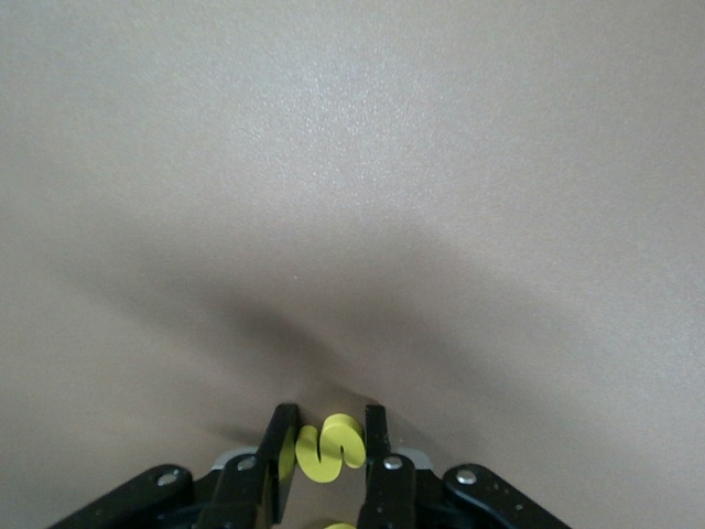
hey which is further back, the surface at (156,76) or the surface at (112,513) the surface at (156,76)
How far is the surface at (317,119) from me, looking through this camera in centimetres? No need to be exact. 14 cm
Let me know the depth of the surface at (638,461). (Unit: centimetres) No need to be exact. 16 cm
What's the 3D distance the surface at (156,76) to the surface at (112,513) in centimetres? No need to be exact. 13 cm
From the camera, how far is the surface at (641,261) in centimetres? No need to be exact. 15 cm
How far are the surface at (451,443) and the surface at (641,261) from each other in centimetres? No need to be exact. 9 cm
